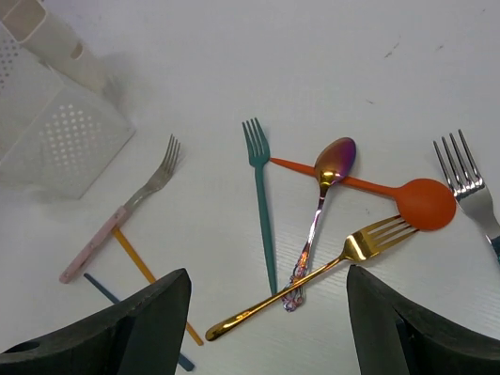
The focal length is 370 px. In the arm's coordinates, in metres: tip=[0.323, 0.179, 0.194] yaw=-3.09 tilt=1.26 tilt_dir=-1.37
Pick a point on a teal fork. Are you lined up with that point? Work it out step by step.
Teal fork: at (258, 152)
Going straight down, the gripper lands at: (362, 320)
Gap right in the picture ≈ -0.087 m
Gap up in the picture ≈ 0.168 m
Picture right, in the arm's axes = (cos(yaw), sin(yaw)) = (cos(-3.09), sin(-3.09)) = (-0.999, -0.052)
Picture up, in the arm's axes = (-sin(yaw), cos(yaw)) = (0.052, -0.999)
Move = gap right × picture right + gap up × picture up = -0.087 × (-0.999, -0.052) + 0.168 × (0.052, -0.999) = (0.096, -0.163) m
Target = tip + move = (0.323, 0.179) + (0.096, -0.163) = (0.419, 0.016) m
Distance to move = √(0.096² + (-0.163)²) = 0.189 m
Lined up (within 0.02 m)? 0.189 ≥ 0.02, so no
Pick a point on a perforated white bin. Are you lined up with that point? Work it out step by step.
Perforated white bin: at (50, 133)
Going straight down, the gripper lands at: (362, 320)
Gap right in the picture ≈ -0.293 m
Gap up in the picture ≈ 0.198 m
Picture right, in the arm's axes = (cos(yaw), sin(yaw)) = (cos(-3.09), sin(-3.09)) = (-0.999, -0.052)
Picture up, in the arm's axes = (-sin(yaw), cos(yaw)) = (0.052, -0.999)
Move = gap right × picture right + gap up × picture up = -0.293 × (-0.999, -0.052) + 0.198 × (0.052, -0.999) = (0.303, -0.183) m
Target = tip + move = (0.323, 0.179) + (0.303, -0.183) = (0.626, -0.004) m
Distance to move = √(0.303² + (-0.183)²) = 0.354 m
Lined up (within 0.02 m)? 0.354 ≥ 0.02, so no
